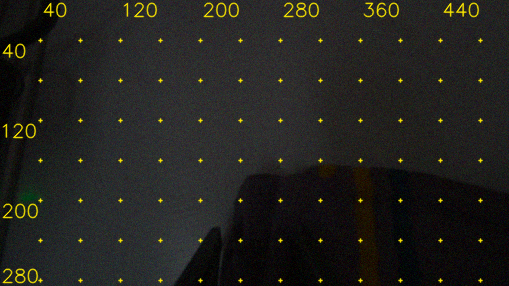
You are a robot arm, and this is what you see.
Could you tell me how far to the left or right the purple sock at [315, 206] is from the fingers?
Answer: 3.1 centimeters right.
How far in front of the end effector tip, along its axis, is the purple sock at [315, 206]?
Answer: I'd say 0.7 centimeters.
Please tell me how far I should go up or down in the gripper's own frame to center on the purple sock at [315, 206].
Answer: A correction of 1.3 centimeters up.
